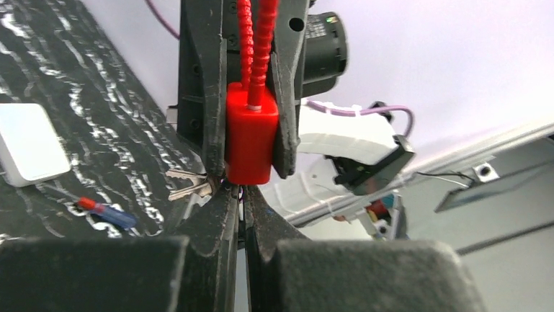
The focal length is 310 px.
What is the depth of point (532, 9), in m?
0.654
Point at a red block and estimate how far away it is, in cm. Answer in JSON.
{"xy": [251, 125], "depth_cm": 10.8}
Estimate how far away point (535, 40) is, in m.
0.681
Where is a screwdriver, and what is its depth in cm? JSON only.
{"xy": [122, 219], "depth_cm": 48.7}
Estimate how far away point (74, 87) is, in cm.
53.9
